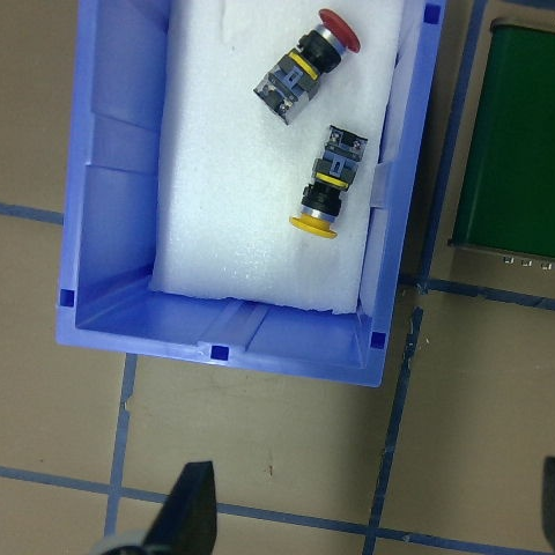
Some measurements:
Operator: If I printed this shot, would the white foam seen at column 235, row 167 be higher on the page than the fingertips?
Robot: yes
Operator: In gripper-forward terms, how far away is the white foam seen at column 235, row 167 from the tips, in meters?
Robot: about 0.272 meters
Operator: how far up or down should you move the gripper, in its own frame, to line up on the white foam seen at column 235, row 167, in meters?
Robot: up: 0.115 meters
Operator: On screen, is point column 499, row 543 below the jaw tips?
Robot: yes
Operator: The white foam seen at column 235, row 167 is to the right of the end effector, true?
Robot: no
